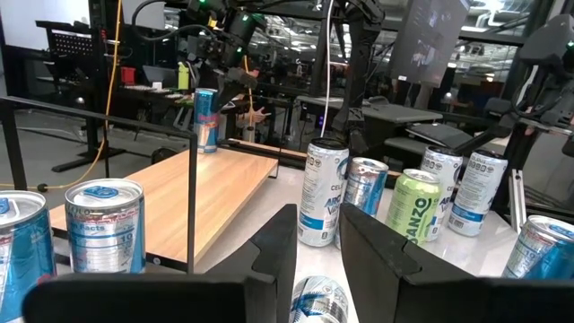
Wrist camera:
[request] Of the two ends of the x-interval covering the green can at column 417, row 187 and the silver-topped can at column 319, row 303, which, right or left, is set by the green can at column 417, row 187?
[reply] right
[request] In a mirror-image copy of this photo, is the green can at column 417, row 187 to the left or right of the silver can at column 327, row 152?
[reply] left
